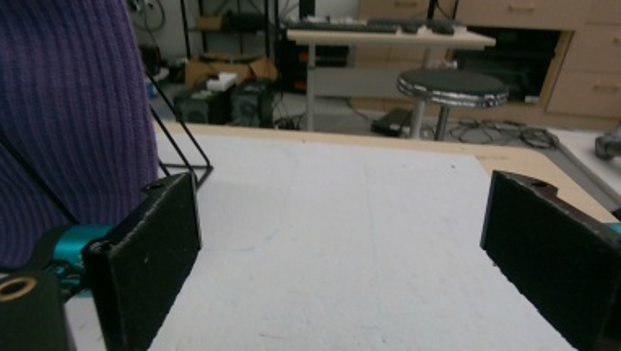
How far are the spot at pixel (415, 270) and the ribbed wool at (49, 104) from each other? Reply in plain English.
The straight-line distance between the spot at pixel (415, 270) and the ribbed wool at (49, 104) is 23.6 cm.
How far are the spot at pixel (542, 285) and the spot at pixel (576, 47) from each other? Reply in plain English.
The straight-line distance between the spot at pixel (542, 285) and the spot at pixel (576, 47) is 264.5 cm.
How far are the spot at pixel (491, 306) and the spot at pixel (246, 251) from each other? Reply in plain English.
The straight-line distance between the spot at pixel (491, 306) and the spot at pixel (246, 251) is 16.1 cm.
How far are the spot at pixel (495, 56) and the spot at pixel (377, 192) from each other? Reply in plain English.
The straight-line distance between the spot at pixel (495, 56) and the spot at pixel (377, 192) is 238.4 cm.
Which has the larger depth value, the spot at pixel (491, 306) or the spot at pixel (542, 285)? Reply in plain English.
Of the spot at pixel (491, 306) and the spot at pixel (542, 285), the more remote from the camera is the spot at pixel (491, 306).
